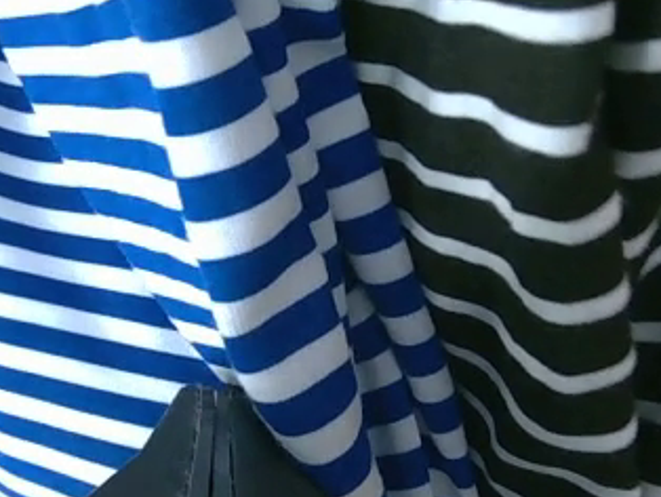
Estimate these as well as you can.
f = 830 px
For pixel (586, 106) versus pixel (70, 396), closer to the camera is pixel (586, 106).
In the real scene, pixel (108, 144) and pixel (586, 106) are separated by 6.2 cm, point to point.
Measured from the camera, pixel (207, 483) is 9.4 cm away.
